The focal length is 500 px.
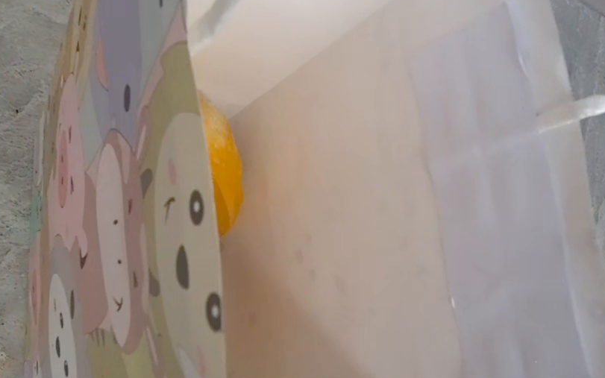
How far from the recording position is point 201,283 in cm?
8.0

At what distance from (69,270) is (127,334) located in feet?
0.23

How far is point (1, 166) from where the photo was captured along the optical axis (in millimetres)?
291

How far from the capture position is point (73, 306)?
0.526ft

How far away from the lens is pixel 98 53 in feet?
0.43

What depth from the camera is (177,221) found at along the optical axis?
87 millimetres

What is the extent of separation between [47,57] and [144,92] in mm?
270

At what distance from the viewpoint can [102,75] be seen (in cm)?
12.6

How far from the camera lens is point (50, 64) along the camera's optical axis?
32.0 centimetres

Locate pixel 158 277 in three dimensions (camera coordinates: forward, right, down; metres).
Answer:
(0.094, -0.029, 0.016)

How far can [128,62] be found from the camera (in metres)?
0.11

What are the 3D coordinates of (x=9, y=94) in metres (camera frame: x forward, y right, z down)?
(0.301, -0.195, -0.059)

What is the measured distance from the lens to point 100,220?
129mm

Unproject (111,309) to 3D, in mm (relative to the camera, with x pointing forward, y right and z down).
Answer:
(121, -49, 29)
